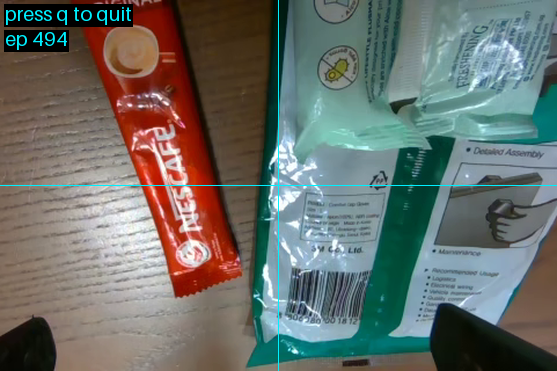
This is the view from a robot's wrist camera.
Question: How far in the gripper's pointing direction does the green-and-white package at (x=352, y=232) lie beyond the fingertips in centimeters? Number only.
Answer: 7.1

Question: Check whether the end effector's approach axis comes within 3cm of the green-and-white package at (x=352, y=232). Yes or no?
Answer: no

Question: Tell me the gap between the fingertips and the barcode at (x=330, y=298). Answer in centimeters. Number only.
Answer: 9.4

